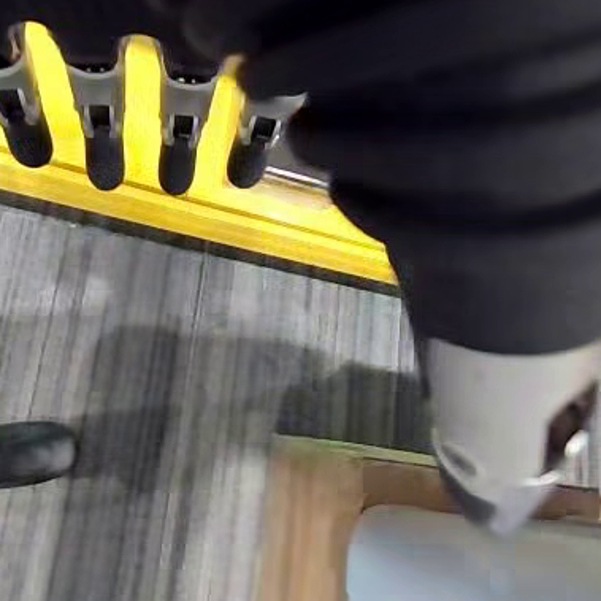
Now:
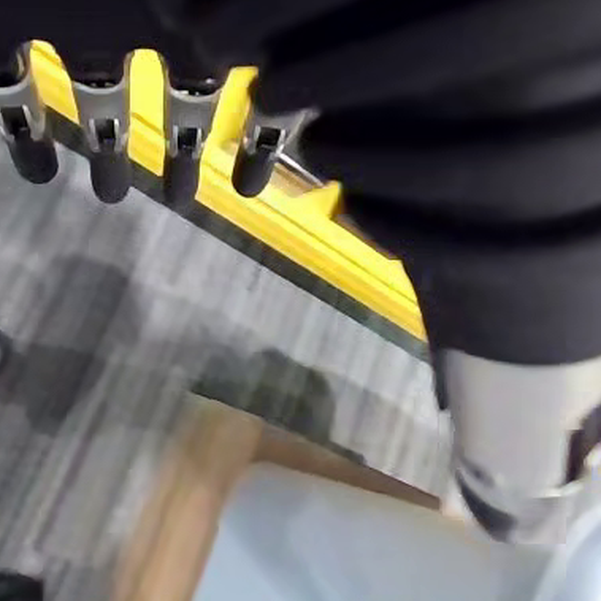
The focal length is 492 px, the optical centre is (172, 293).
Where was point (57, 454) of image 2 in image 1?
[157, 532]
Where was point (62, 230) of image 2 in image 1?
[100, 308]
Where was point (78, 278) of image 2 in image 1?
[128, 349]
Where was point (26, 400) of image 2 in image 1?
[111, 486]
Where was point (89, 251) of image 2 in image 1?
[131, 319]
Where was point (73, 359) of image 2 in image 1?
[146, 431]
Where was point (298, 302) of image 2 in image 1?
[362, 306]
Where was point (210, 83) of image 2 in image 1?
moved
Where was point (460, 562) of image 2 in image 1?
out of view
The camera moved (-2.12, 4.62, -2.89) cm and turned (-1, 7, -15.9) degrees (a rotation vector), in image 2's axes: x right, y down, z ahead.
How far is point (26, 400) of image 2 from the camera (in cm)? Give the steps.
Match in image 1: (111, 486)
Lens distortion: small
Without the rotation = (111, 486) rotated by (1, -7, 15.9) degrees = (-1, 449)
Disparity in y = 449 − 400 = 49 px
Pixels from centre = 449 − 293 = 156 px
Depth = (focal length × move down − pixels from centre × move ahead) / disparity = (492 × 4.62 − 156 × (-2.89)) / 49 = (2273.04 − (-450.84)) / 49 = 2723.88 / 49 = 55.6 cm
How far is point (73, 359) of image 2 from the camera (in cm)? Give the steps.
Match in image 1: (146, 431)
Lens distortion: small
Without the rotation = (146, 431) rotated by (1, -7, 15.9) degrees = (50, 403)
Disparity in y = 403 − 359 = 44 px
Pixels from centre = 403 − 293 = 110 px
Depth = (focal length × move down − pixels from centre × move ahead) / disparity = (492 × 4.62 − 110 × (-2.89)) / 44 = (2273.04 − (-317.9)) / 44 = 2590.94 / 44 = 58.9 cm
